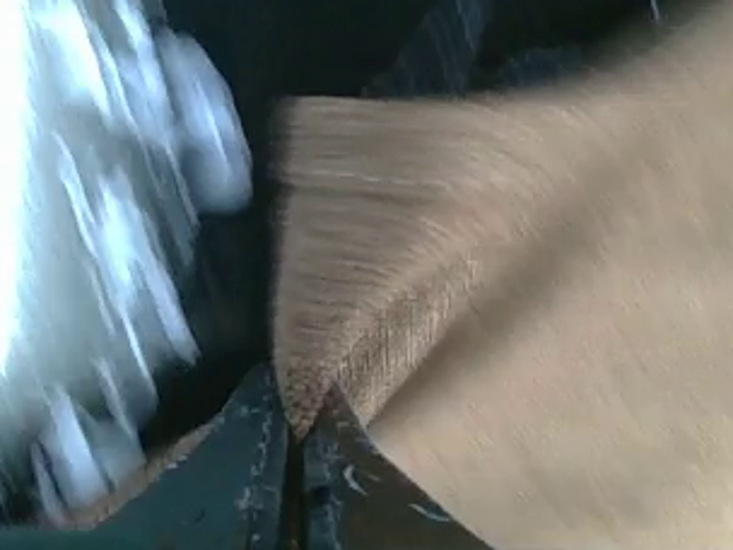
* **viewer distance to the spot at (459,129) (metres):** 0.14
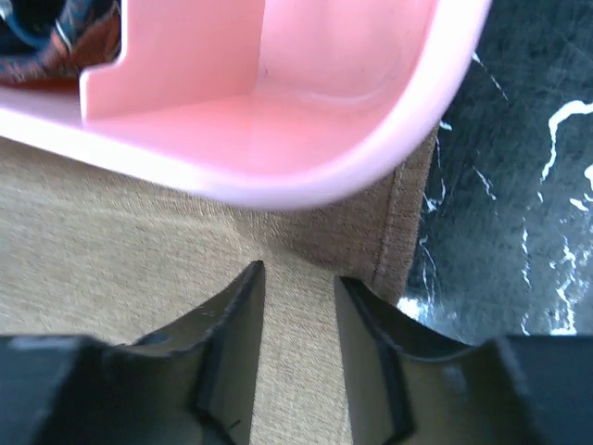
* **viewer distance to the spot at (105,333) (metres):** 0.20
